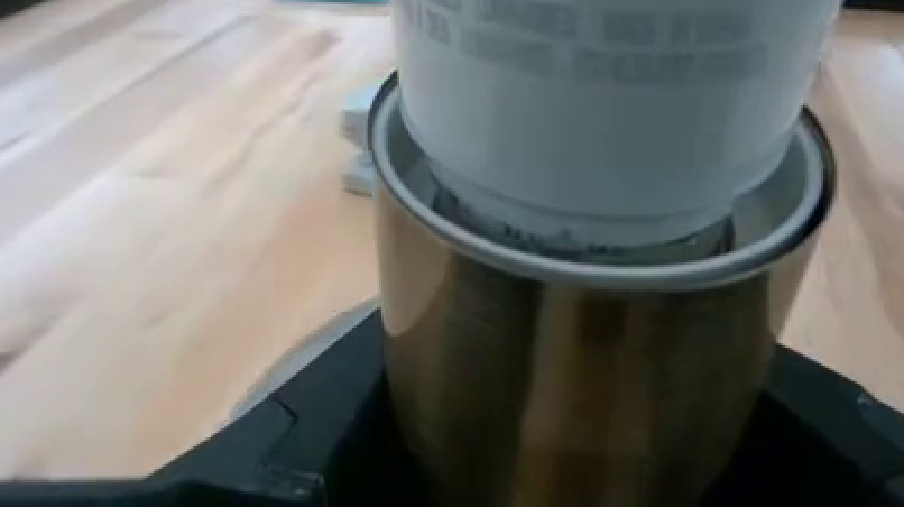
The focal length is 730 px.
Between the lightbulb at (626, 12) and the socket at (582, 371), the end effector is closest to the socket.
